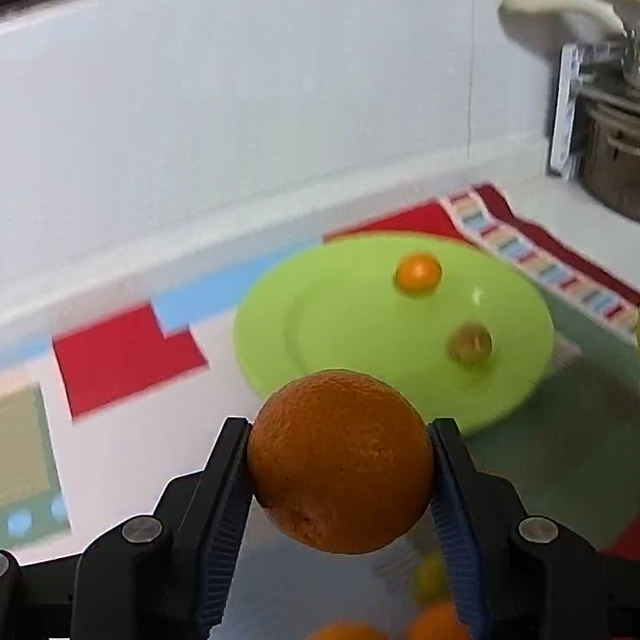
Would a 69 millimetres slot accommodate the small orange fruit seen at column 337, row 456 widthwise?

Yes

The small orange fruit seen at column 337, row 456 is how far from the camera?

From the lens, the small orange fruit seen at column 337, row 456 is about 94 millimetres away.

Range to the lime green plate?

From the lens, the lime green plate is about 393 millimetres away.

